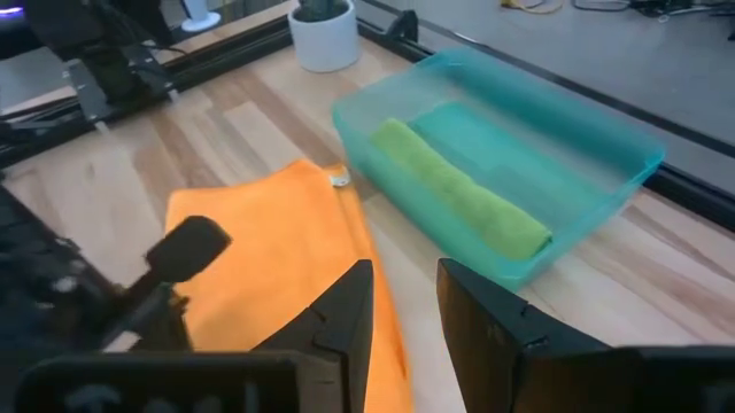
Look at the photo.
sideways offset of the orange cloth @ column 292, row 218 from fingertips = 89 mm to the left
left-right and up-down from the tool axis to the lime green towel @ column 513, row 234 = 99 mm to the right; 62 mm down
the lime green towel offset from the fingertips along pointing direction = 161 mm
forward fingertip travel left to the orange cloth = 256 mm
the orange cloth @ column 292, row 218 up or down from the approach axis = down
